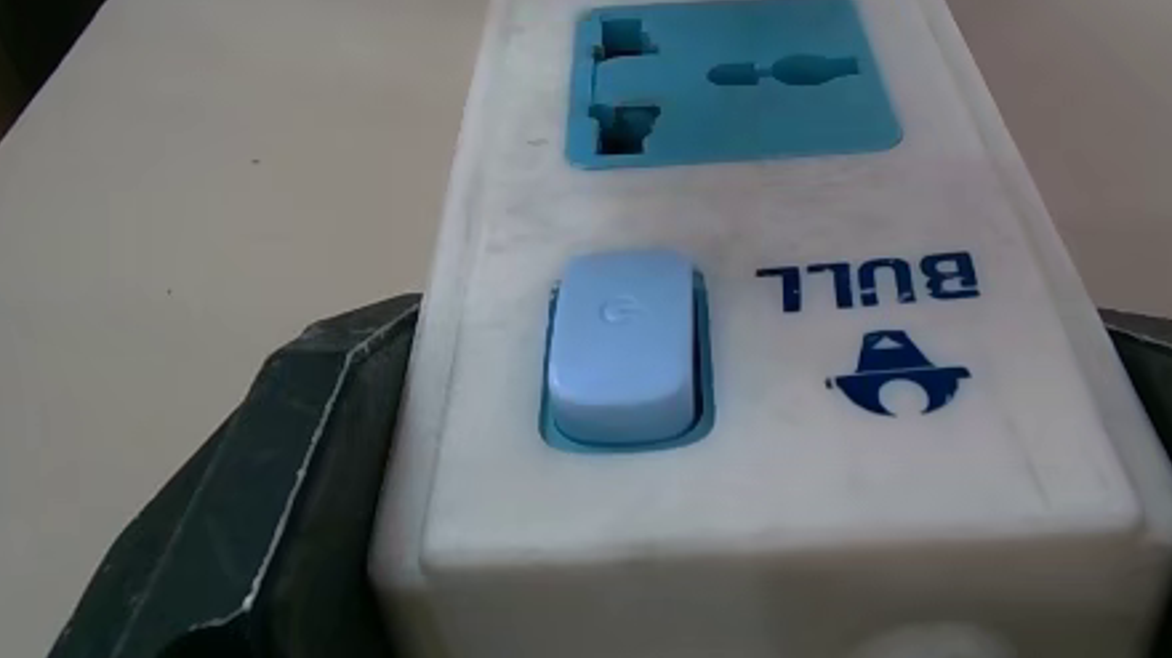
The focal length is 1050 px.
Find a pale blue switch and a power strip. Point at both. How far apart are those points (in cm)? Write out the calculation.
Pale blue switch: at (619, 360), depth ≈ 7.4 cm
Power strip: at (811, 488), depth ≈ 6.9 cm
Difference in the image plane ≈ 1.5 cm
Depth difference = 7.4 - 6.9 = 0.5 cm
Total distance = √(difference in the image plane² + depth difference²) = √(1.5² + 0.5²) = 1.6 cm
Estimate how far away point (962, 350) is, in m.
0.08
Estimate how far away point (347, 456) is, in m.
0.07
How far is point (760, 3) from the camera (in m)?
0.12
